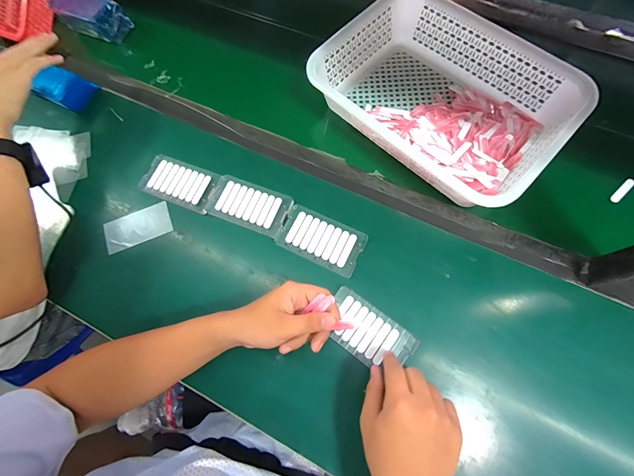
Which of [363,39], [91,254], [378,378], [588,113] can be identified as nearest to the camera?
[378,378]

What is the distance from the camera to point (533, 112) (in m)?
0.48

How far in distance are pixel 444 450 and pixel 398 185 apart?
0.34 meters

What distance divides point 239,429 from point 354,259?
0.28m

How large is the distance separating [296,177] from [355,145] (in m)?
0.13

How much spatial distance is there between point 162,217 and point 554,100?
0.63 metres

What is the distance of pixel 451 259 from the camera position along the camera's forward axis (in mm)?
417

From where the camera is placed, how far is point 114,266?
45.3cm

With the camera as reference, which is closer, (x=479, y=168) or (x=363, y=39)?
(x=479, y=168)

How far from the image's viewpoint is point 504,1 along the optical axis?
586mm

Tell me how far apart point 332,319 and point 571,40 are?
691 millimetres

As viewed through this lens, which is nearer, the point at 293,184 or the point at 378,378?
the point at 378,378

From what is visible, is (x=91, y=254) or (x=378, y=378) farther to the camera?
(x=91, y=254)

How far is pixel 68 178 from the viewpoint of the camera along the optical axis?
508 millimetres

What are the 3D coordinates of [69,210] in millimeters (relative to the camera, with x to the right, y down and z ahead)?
(-411, -46, 504)

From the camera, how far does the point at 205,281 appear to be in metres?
0.44

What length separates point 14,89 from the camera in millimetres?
438

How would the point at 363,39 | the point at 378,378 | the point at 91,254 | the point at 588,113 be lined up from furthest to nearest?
the point at 363,39
the point at 91,254
the point at 588,113
the point at 378,378

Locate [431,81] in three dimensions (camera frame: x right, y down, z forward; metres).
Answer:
(0.205, -0.280, 0.534)

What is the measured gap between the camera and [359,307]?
403 mm

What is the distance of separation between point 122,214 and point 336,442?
45.4cm

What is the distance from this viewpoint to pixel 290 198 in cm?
46.3

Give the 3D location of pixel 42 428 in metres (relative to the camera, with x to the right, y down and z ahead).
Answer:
(-0.265, 0.184, 0.294)
